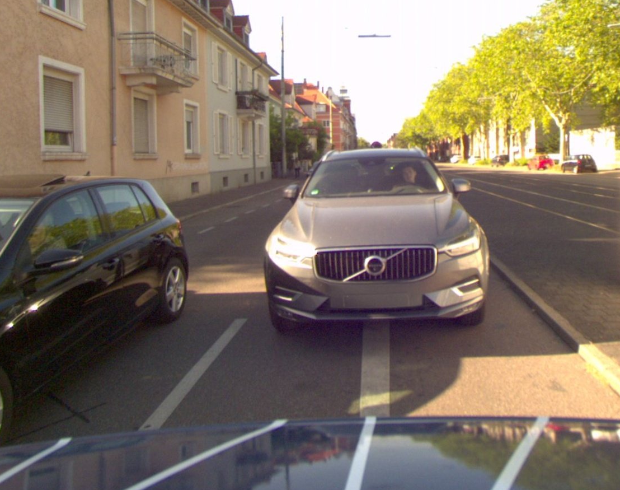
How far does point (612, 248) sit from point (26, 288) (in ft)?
25.7

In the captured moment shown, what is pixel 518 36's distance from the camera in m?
42.4

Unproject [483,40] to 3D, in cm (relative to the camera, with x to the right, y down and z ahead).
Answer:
(2038, -2363, 5447)

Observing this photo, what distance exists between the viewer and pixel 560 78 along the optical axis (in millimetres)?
36916

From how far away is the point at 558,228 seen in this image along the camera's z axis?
9764 millimetres

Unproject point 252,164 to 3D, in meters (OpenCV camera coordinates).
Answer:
(-3.15, -4.75, 30.04)

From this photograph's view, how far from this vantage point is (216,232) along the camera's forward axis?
12.7 meters

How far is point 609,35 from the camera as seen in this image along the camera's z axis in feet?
77.4

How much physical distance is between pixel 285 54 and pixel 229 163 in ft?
52.1

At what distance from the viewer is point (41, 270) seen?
4.06 metres

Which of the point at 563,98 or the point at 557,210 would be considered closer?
the point at 557,210

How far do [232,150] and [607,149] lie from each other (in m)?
34.2

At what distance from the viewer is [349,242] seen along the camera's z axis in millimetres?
4099

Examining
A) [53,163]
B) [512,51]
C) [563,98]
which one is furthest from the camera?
[563,98]

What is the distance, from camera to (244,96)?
1053 inches

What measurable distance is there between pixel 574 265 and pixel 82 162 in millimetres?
11358

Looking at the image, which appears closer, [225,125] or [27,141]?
[27,141]

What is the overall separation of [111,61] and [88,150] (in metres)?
2.61

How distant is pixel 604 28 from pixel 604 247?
894 inches

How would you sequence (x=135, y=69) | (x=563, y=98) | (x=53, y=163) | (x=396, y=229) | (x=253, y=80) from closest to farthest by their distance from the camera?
(x=396, y=229) < (x=53, y=163) < (x=135, y=69) < (x=253, y=80) < (x=563, y=98)

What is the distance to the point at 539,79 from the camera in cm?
3819

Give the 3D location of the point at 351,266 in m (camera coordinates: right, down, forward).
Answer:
(0.34, 0.15, 3.90)

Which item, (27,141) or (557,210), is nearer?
(27,141)
